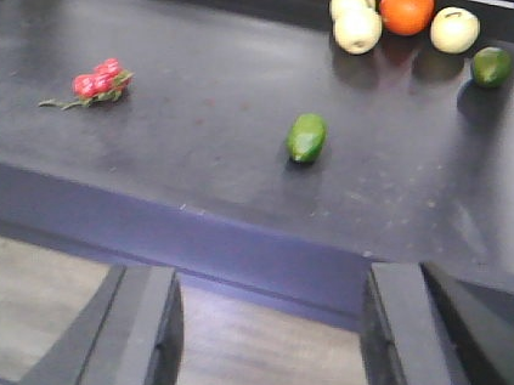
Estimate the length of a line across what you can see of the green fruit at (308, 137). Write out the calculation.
True size: about 5.0 cm
Edge pixels: (287, 137), (325, 137)
Size in pixels = 325 - 287 = 38 px
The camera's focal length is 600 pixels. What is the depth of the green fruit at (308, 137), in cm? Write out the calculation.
Depth = focal length * true size / size in pixels = 600 * 5.0 / 38 = 78.9 cm
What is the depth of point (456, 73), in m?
1.045
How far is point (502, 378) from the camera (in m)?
0.079
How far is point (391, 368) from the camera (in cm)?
9.7
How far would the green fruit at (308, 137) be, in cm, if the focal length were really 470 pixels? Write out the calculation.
Depth = focal length * true size / size in pixels = 470 * 5.0 / 38 = 61.8 cm
